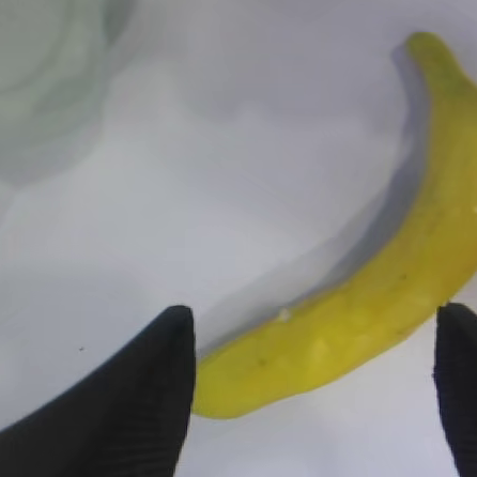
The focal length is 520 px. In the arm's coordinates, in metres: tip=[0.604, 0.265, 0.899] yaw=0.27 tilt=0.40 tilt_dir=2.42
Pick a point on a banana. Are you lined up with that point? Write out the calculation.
Banana: at (338, 329)
Spot straight below the gripper: (363, 271)
Offset right in the image ≈ -0.009 m
Offset up in the image ≈ -0.022 m
Image right, in the arm's axes = (cos(yaw), sin(yaw)) = (cos(0.27), sin(0.27)) = (0.964, 0.267)
Image up, in the arm's axes = (-sin(yaw), cos(yaw)) = (-0.267, 0.964)
Move = offset right × image right + offset up × image up = -0.009 × (0.964, 0.267) + (-0.022) × (-0.267, 0.964) = (-0.003, -0.024) m
Goal = tip + move = (0.604, 0.265) + (-0.003, -0.024) = (0.601, 0.241) m
Length of the move = √((-0.003)² + (-0.024)²) = 0.024 m
Lined up (within 0.02 m)? 0.024 ≥ 0.02, so no
